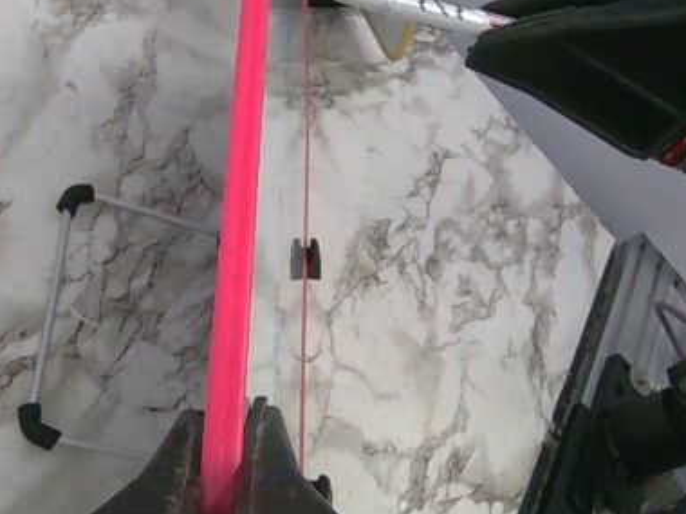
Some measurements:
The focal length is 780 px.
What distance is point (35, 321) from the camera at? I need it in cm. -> 38.2
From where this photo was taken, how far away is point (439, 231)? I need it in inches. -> 26.3
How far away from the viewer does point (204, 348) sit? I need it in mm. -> 445
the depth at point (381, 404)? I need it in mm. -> 522
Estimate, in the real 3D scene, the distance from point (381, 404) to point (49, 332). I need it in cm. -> 23.4
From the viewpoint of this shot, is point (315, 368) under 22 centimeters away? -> No.
